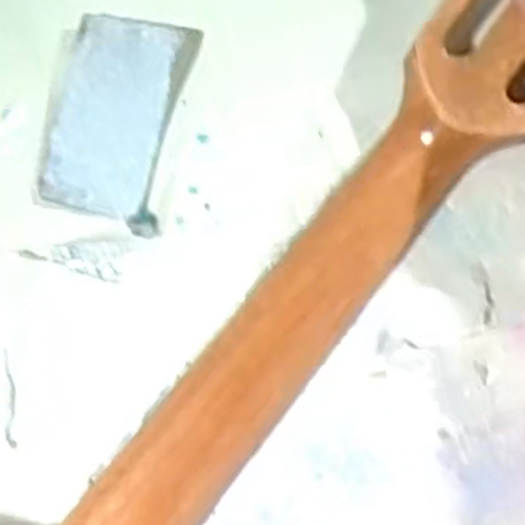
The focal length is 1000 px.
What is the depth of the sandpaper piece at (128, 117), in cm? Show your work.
Edge pixels: (141, 19), (75, 212)
Actual span ≈ 8.0 cm
Apparent span = √((141 − 75)² + (212 − 19)²) = 204 px
Distance = focal length × actual span / apparent span = 1000 × 8.0 / 204 = 39.2 cm
